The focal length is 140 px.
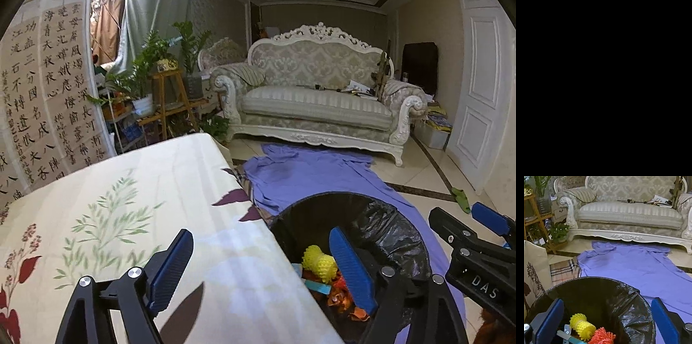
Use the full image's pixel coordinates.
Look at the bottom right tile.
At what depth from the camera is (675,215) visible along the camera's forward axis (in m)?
1.297

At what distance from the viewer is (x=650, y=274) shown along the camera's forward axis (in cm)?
118.1

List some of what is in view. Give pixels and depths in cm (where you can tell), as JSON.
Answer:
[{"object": "black-lined trash bin", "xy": [629, 320], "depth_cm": 27.0}, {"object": "white sofa", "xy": [629, 211], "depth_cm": 143.7}, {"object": "orange foam net", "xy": [602, 341]}, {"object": "blue-and-white wrapper", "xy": [574, 339], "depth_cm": 30.8}, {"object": "yellow foam net", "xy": [583, 326]}, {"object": "purple sheet", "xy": [640, 268], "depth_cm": 126.7}]

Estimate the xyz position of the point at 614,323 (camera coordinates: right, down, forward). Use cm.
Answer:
(1.6, 15.7, 31.1)

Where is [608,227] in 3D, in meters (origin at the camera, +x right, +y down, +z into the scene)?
(-0.001, -0.400, 1.622)

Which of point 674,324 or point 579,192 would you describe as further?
point 579,192

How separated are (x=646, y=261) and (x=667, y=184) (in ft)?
4.233

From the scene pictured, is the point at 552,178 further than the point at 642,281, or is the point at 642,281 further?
the point at 552,178

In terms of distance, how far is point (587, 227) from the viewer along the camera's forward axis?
170.1cm

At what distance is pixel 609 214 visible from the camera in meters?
1.496

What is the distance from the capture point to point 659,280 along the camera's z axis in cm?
111.1

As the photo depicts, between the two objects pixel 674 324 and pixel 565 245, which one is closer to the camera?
pixel 674 324

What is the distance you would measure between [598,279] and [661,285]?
0.874m

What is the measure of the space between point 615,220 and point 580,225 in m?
0.498

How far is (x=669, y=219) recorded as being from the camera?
1.318 m

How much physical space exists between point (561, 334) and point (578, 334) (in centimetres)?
5.5

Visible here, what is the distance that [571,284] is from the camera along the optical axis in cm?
34.3

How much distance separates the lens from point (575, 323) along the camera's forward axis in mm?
326
